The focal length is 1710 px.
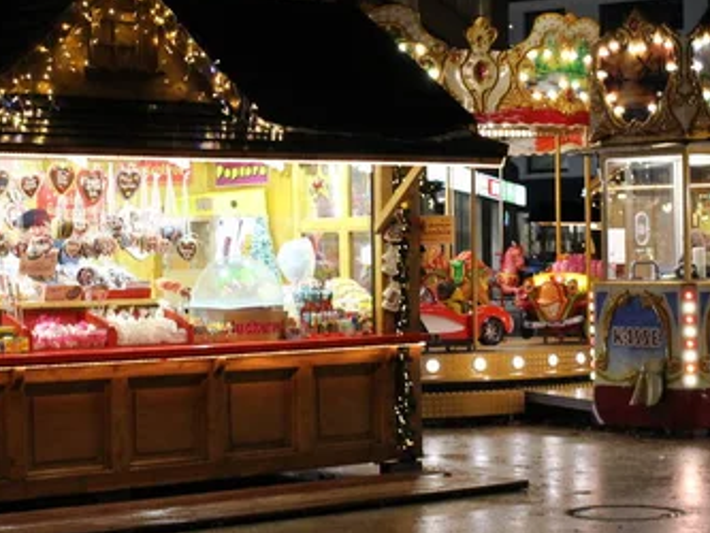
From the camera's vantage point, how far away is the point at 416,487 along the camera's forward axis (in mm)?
13084

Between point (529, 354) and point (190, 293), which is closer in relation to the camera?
point (190, 293)

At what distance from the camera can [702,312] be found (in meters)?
17.0

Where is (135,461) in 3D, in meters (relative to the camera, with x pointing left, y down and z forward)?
(1.62, 1.44, 12.65)

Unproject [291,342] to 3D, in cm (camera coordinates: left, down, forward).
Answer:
(50, 59, 1342)

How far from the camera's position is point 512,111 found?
69.1ft

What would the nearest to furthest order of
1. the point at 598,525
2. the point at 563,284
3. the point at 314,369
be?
the point at 598,525, the point at 314,369, the point at 563,284

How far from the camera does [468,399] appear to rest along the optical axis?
1899 centimetres

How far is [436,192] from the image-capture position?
106ft

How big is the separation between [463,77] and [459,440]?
546 cm

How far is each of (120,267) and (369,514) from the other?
3326 mm

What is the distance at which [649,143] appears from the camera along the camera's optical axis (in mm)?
17393

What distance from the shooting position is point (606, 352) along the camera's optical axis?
17558mm

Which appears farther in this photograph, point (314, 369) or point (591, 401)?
point (591, 401)

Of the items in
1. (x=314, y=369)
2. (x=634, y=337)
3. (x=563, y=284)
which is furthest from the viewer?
(x=563, y=284)

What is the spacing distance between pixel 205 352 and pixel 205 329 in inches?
27.0

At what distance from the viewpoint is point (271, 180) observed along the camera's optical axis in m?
14.9

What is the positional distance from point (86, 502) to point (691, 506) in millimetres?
4450

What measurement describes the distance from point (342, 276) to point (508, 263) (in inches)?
515

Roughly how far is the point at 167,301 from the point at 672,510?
454 cm

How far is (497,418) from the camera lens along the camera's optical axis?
1907 cm

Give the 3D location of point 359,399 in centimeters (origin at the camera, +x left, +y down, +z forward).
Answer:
(-3, 108, 1381)

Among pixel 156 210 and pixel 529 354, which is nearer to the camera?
pixel 156 210
